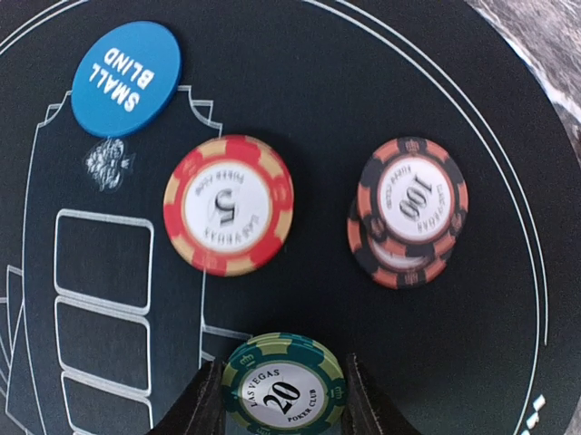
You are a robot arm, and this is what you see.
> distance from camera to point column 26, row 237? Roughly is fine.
10 cm.
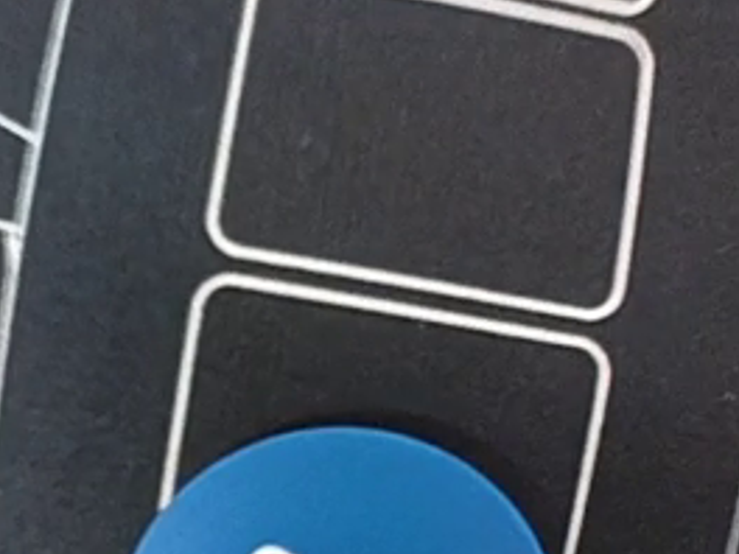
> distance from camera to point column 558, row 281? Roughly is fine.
10 cm.
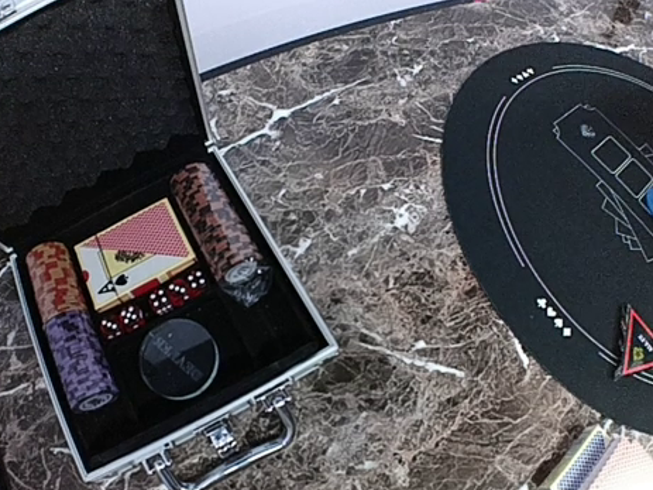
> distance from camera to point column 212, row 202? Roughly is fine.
37 cm.
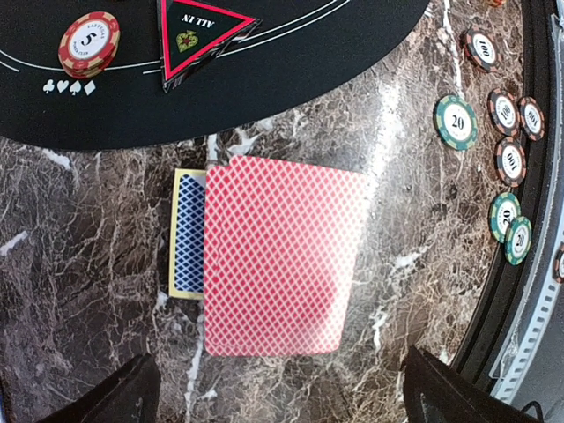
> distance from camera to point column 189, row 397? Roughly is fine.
17 cm.
